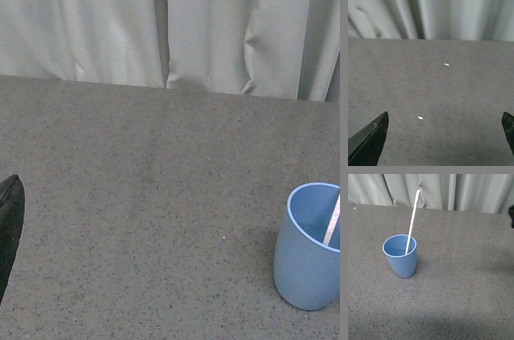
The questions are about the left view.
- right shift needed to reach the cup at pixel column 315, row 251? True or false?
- True
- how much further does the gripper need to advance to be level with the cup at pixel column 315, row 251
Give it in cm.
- Roughly 13.6cm.
